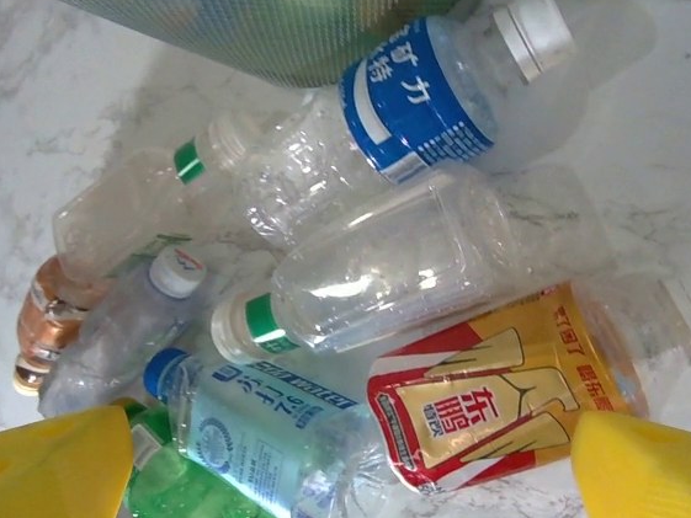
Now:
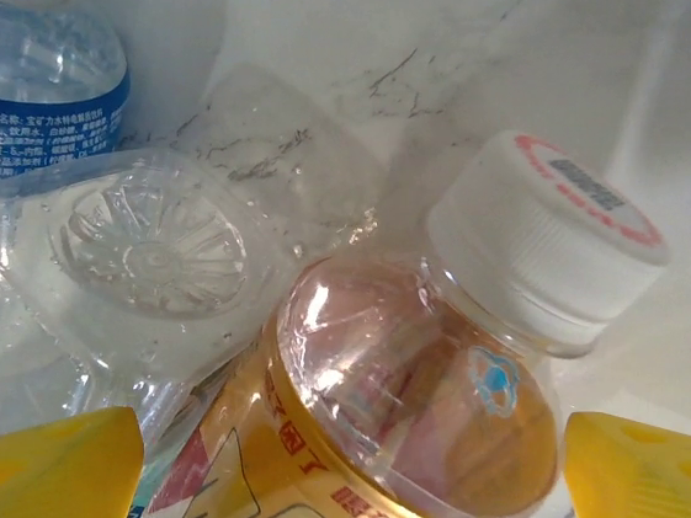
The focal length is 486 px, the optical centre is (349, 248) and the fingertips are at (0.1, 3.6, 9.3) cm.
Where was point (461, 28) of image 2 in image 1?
out of view
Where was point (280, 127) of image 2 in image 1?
[562, 205]
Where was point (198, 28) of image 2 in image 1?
[547, 134]
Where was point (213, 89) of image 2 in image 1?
[534, 166]
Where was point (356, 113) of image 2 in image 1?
[613, 221]
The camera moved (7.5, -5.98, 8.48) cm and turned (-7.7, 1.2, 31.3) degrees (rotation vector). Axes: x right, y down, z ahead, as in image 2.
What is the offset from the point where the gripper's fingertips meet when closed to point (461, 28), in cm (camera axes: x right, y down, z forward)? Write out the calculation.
Match in image 1: out of view, so can't triangulate
Estimated depth ~ 9.4 cm
Right of the camera = (x - centre x) * depth / focal length = (461 - 349) * 9.4 / 486 = 2.2 cm
Down from the camera = (y - centre y) * depth / focal length = (28 - 248) * 9.4 / 486 = -4.3 cm
Offset = (right, down, depth) - fingertips = (2.2, -4.3, 9.4) - (0.1, 3.6, 9.3) = (2.1, -7.9, 0.1) cm
Between the fingers? no
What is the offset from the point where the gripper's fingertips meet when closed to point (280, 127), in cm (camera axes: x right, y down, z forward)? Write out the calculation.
Match in image 1: (562, 205)
Lens distortion: small
With the camera's turn undone = (562, 205) rotated by (7.7, -1.2, -31.3) degrees = (486, 36)
Shift in x = 486 - 280 = 206 px
Pixels from centre = 486 - 349 = 137 px
Depth = (focal length * move right - pixels from centre * move ahead) / shift = (486 * 7.5 - 137 * 8.48) / 206 = (3645 - 1161.76) / 206 = 2483.24 / 206 = 12.1 cm
Right of the camera = (x - centre x) * depth / focal length = (280 - 349) * 12.1 / 486 = -1.7 cm
Down from the camera = (y - centre y) * depth / focal length = (127 - 248) * 12.1 / 486 = -3.0 cm
Offset = (right, down, depth) - fingertips = (-1.7, -3.0, 12.1) - (0.1, 3.6, 9.3) = (-1.8, -6.6, 2.8) cm
Between the fingers? no
